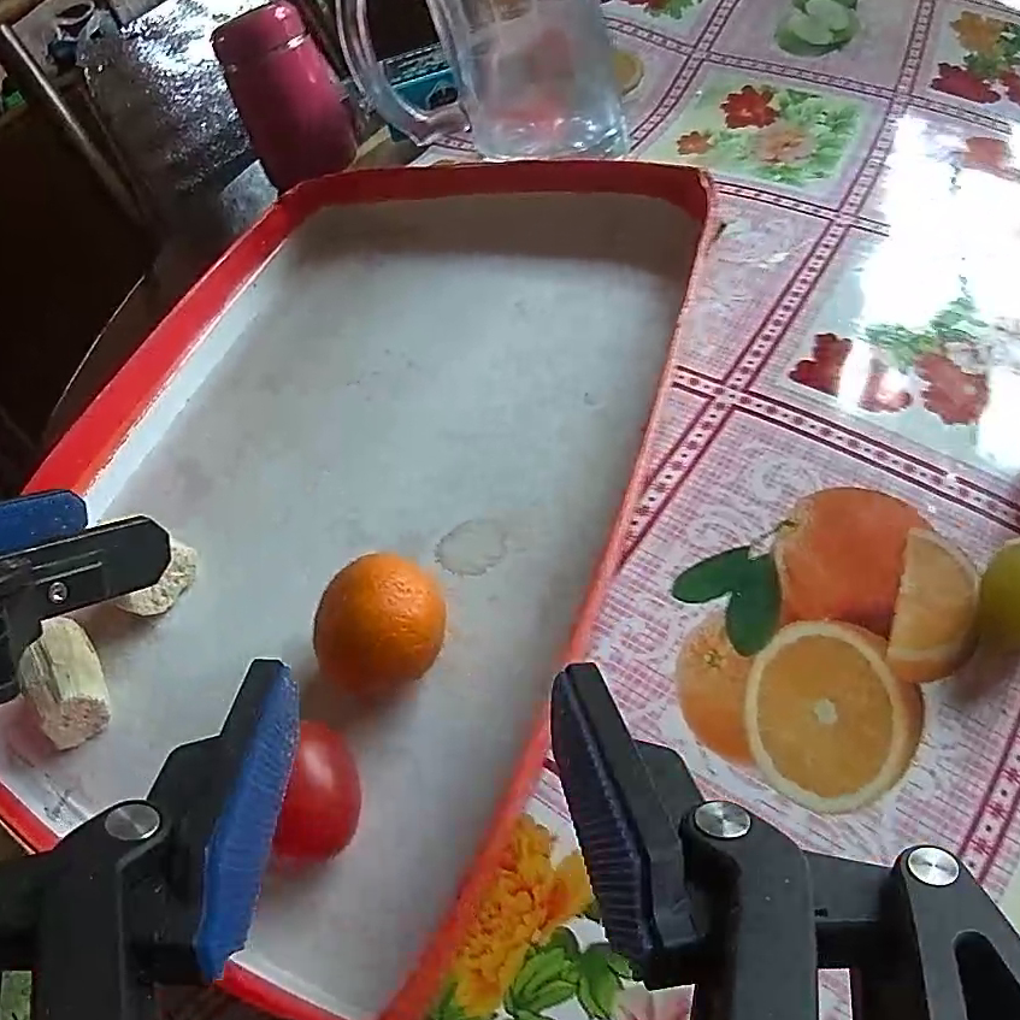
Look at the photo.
Scanning this photo from top to bottom, which of the red tomato at column 326, row 794 or the orange fruit at column 381, row 614 do you reach last? The red tomato
To move the red tomato at column 326, row 794 farther from the middle of the picture, which way would it have to go, left or right? Left
